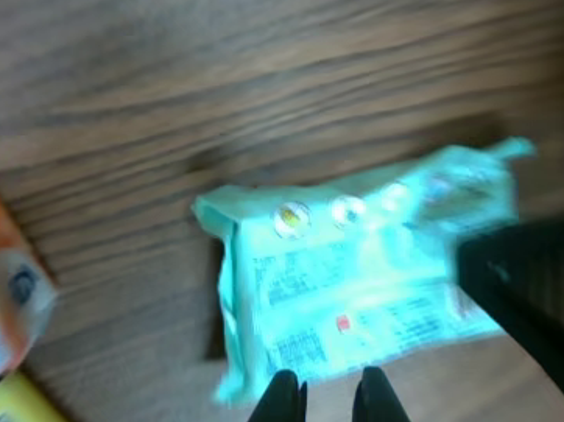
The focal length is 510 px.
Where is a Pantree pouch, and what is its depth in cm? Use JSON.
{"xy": [341, 296], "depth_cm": 17.7}
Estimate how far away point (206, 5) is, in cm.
16.2
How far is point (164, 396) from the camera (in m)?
0.192
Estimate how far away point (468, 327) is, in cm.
19.6
